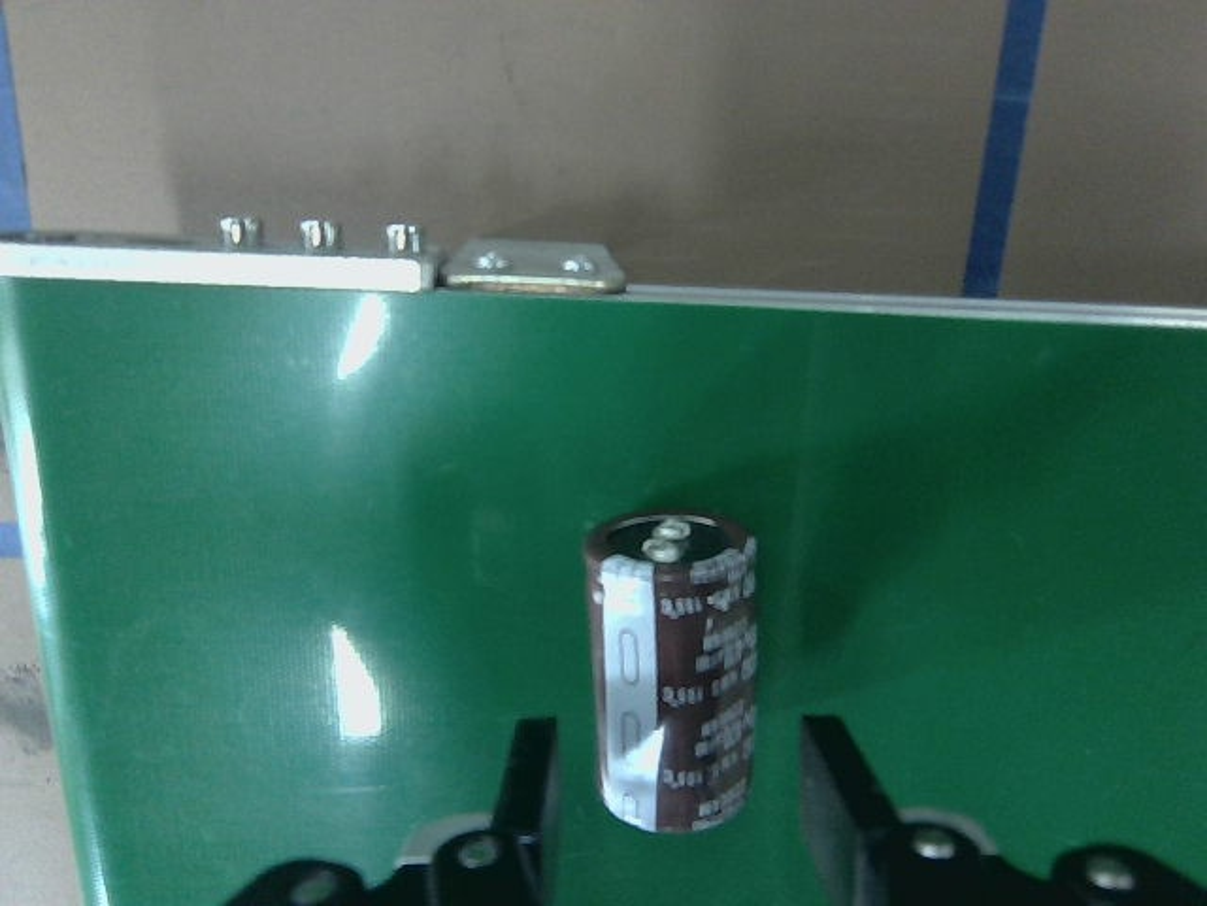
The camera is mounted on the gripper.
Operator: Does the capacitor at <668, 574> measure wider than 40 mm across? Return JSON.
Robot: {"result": false}
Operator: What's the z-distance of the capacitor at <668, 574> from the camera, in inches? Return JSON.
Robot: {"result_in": 5.6}
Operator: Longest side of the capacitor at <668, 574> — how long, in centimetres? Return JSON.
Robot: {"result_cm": 5.6}
